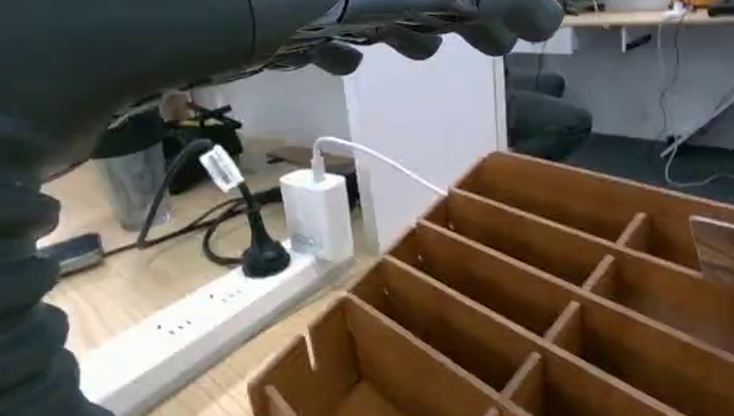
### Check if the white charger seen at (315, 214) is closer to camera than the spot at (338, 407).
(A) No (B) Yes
A

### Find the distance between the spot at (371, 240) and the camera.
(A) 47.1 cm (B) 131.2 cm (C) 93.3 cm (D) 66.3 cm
A

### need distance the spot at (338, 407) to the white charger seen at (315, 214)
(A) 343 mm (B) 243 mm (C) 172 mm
C

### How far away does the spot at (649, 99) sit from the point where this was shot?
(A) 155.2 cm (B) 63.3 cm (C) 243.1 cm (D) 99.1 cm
C

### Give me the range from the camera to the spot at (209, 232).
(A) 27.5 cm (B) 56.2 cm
B

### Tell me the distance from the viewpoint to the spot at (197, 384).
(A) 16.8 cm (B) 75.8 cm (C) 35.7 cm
C

